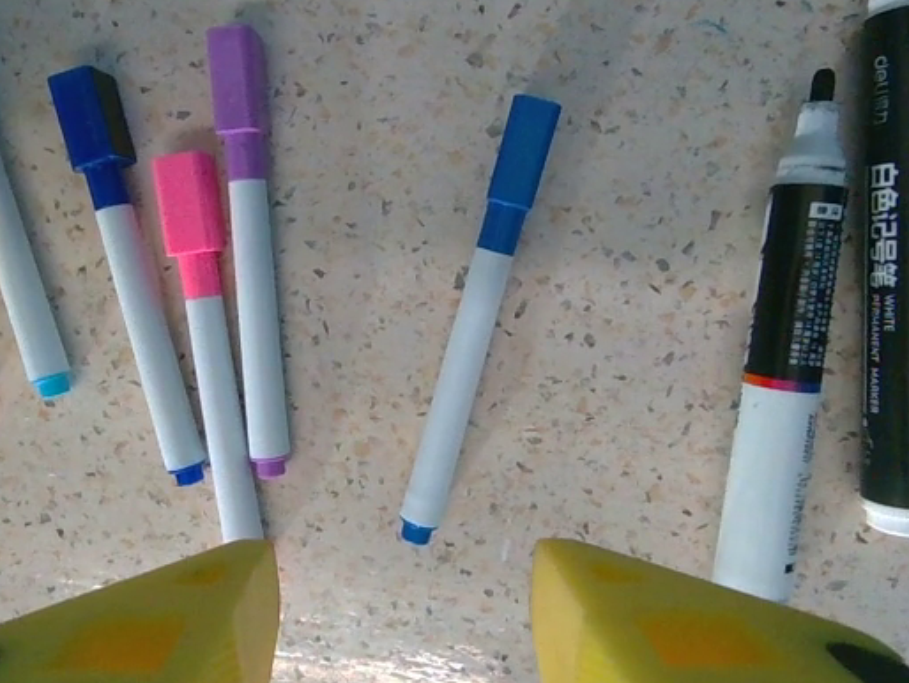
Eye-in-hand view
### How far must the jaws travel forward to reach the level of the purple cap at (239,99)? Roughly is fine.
10 centimeters or so.

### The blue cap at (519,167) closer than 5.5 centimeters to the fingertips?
Nope

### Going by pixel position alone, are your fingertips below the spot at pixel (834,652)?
Nope.

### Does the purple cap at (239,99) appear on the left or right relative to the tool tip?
I'd say left.

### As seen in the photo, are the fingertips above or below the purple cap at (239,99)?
In the photo, the fingertips are below the purple cap at (239,99).

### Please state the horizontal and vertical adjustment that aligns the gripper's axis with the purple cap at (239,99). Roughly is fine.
Shift 4 centimeters to the left and 5 centimeters up.

